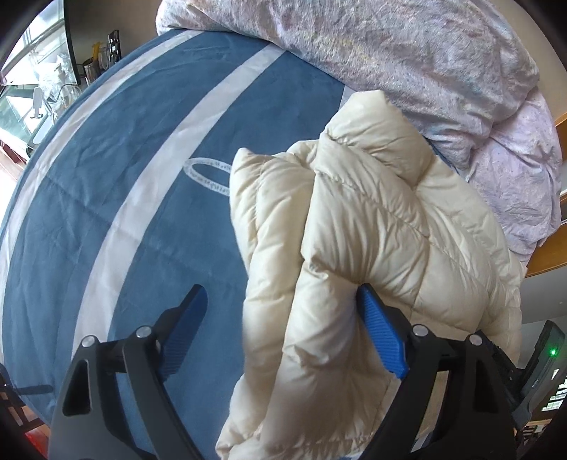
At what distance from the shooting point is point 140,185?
130mm

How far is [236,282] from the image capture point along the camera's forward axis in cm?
13.2

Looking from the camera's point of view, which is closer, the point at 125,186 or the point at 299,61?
the point at 125,186

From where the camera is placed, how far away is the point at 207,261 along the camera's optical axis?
0.431ft

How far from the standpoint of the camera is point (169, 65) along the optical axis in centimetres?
18.2

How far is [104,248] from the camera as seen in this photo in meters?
0.11

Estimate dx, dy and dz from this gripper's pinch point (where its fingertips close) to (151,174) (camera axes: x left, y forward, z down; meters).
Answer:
(0.096, 0.004, -0.075)

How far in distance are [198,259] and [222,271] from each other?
0.054 ft

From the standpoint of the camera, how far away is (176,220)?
133mm

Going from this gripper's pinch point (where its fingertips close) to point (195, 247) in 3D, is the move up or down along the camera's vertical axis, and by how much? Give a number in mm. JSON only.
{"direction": "up", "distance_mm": 24}

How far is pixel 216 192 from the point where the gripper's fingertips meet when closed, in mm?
79

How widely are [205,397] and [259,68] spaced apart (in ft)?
1.07

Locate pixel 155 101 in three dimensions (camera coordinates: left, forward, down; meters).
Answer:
(0.124, 0.157, -0.125)

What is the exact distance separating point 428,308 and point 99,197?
248 millimetres

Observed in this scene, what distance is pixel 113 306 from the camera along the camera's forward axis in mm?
101

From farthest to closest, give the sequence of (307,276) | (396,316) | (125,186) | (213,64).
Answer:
1. (213,64)
2. (125,186)
3. (307,276)
4. (396,316)

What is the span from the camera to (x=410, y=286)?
0.394 feet

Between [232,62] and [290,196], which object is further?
[232,62]

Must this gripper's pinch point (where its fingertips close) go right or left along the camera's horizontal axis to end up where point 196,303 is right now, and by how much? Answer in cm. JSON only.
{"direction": "left", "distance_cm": 4.3}

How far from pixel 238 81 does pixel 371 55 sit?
190 mm

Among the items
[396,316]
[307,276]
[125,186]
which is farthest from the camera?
[125,186]

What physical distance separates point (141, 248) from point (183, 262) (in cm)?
3.0

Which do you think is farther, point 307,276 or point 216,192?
point 216,192

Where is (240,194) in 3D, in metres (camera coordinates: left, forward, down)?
(0.024, 0.117, -0.020)

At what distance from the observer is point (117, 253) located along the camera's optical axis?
0.368 ft

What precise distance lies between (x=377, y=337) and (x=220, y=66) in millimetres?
301

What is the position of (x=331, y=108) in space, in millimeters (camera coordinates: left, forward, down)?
(-56, 223, -142)
